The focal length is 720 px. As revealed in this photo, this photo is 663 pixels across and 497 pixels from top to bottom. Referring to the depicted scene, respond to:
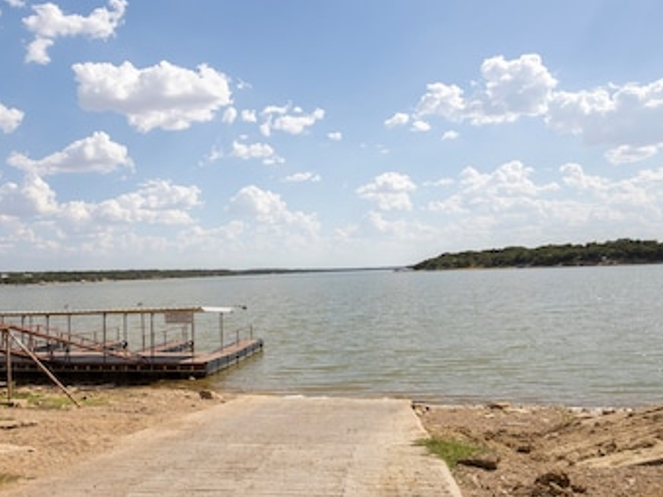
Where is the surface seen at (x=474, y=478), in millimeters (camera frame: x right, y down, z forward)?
(2071, 3416, 10943)

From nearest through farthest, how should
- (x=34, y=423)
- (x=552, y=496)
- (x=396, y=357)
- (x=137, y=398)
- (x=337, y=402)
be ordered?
(x=552, y=496) → (x=34, y=423) → (x=337, y=402) → (x=137, y=398) → (x=396, y=357)

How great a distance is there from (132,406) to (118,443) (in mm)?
9199

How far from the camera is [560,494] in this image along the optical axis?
999cm

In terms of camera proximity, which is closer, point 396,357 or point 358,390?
point 358,390

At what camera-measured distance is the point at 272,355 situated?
1731 inches

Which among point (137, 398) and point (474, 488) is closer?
point (474, 488)

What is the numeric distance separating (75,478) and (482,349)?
105 ft

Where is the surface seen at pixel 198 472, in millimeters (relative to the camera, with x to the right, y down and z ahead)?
(-2001, 3354, 10572)

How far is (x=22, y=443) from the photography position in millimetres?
13686

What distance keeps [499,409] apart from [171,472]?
15192 mm

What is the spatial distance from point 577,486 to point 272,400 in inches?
588

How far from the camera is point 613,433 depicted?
15274 mm

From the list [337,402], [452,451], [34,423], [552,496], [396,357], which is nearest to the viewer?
[552,496]

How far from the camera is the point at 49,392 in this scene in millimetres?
28977

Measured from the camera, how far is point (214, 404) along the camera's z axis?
78.5 feet

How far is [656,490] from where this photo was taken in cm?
1033

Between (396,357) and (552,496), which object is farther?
(396,357)

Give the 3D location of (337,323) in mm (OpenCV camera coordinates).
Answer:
(323, 6404, 60794)

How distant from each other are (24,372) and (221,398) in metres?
16.4

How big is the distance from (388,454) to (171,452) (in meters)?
3.79

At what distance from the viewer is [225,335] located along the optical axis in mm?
58317

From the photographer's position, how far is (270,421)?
672 inches
